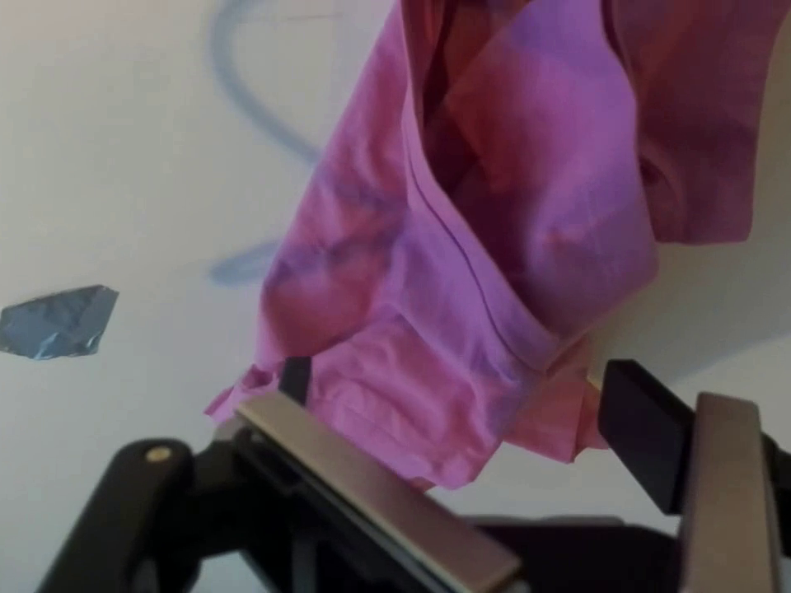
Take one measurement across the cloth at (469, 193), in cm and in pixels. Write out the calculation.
Physical size ≈ 12.1 cm
Edge pixels: (334, 133), (651, 276)
Size in the image = √((651 - 334)² + (276 - 133)²) = 348 px
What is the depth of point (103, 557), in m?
0.080
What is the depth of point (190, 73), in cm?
22.4
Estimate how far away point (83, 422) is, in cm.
35.4
